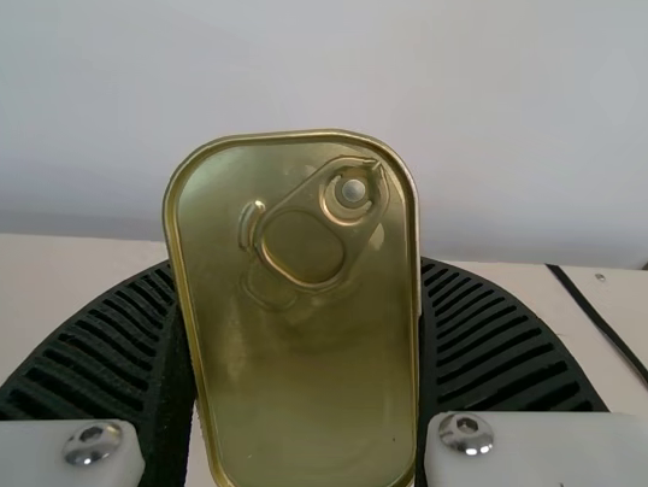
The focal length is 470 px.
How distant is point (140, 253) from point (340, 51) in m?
0.219

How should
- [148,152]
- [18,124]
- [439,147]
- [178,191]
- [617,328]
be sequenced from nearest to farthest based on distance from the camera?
1. [178,191]
2. [18,124]
3. [148,152]
4. [439,147]
5. [617,328]

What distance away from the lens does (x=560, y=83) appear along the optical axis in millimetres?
434

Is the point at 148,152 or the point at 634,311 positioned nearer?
the point at 148,152

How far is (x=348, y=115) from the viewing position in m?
0.403

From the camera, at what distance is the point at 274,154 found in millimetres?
95

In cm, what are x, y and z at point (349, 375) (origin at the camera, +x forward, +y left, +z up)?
(10.2, -0.6, -2.9)

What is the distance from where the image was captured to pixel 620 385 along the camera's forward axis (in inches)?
17.43

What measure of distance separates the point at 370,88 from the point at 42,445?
0.368 metres

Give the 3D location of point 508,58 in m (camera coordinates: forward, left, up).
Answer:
(0.402, -0.161, 0.160)

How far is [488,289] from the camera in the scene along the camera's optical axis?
0.104 m

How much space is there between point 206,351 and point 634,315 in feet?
1.964

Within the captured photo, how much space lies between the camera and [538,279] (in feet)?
1.754

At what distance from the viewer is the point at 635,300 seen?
571mm

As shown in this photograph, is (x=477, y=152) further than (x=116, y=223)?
Yes

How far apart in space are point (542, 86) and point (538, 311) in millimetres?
227

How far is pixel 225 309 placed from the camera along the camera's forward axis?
0.100 m

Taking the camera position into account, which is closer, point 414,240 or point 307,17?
point 414,240

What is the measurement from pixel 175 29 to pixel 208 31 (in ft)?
0.072

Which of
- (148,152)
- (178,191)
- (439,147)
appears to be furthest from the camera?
(439,147)

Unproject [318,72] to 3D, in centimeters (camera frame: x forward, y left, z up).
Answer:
(37.0, 0.4, 13.3)

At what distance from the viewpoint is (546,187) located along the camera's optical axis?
0.531m

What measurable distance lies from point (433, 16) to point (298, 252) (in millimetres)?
327
